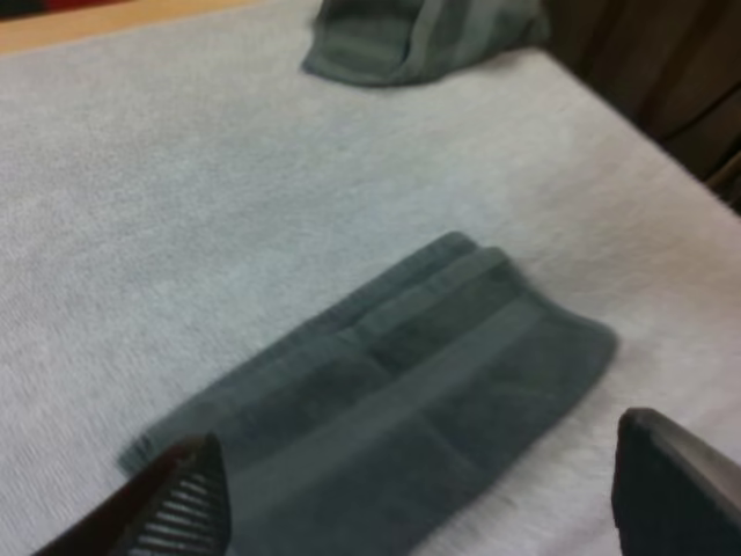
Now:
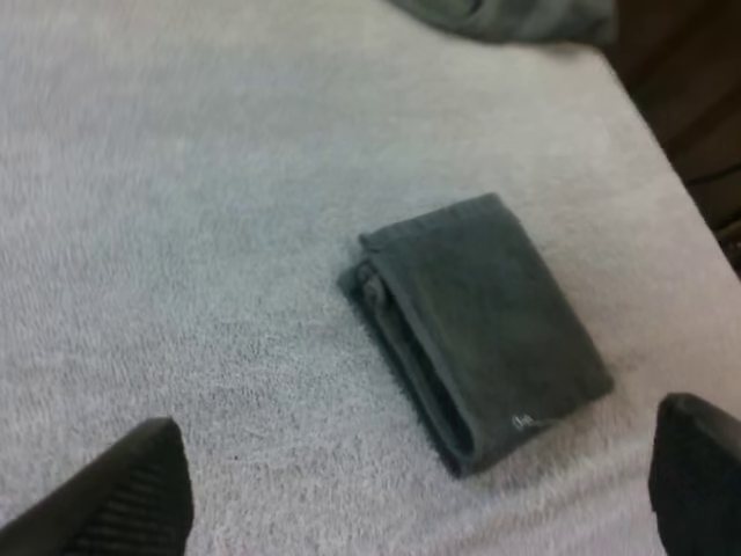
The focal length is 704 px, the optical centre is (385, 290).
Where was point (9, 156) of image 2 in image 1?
[12, 353]
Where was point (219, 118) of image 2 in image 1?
[192, 248]
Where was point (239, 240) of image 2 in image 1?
[240, 357]
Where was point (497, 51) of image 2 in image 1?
[437, 87]
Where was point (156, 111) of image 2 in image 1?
[134, 263]
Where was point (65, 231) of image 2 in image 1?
[79, 404]
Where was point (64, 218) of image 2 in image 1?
[75, 393]
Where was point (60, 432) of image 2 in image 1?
out of view
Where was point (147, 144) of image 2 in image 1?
[133, 296]
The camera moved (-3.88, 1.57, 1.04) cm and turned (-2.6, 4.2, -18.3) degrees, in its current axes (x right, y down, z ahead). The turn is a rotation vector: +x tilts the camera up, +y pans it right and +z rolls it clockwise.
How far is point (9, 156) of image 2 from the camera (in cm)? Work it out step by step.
In image 1: (12, 353)
Lens distortion: small
Without the rotation = (12, 353) rotated by (2.6, -4.2, 18.3) degrees = (-52, 190)
Shift in x = -52 − 9 = -61 px
Pixels from centre = -52 − 385 = -437 px
Depth = (focal length × move right − pixels from centre × move ahead) / shift = (704 × (-3.88) − (-437) × 1.04) / (-61) = (-2731.52 − (-454.48)) / (-61) = -2277.04 / (-61) = 37.3 cm
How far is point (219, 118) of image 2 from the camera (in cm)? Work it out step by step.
In image 1: (192, 248)
Lens distortion: small
Without the rotation = (192, 248) rotated by (2.6, -4.2, 18.3) degrees = (164, 147)
Shift in x = 164 − 219 = -55 px
Pixels from centre = 164 − 385 = -221 px
Depth = (focal length × move right − pixels from centre × move ahead) / shift = (704 × (-3.88) − (-221) × 1.04) / (-55) = (-2731.52 − (-229.84)) / (-55) = -2501.68 / (-55) = 45.5 cm
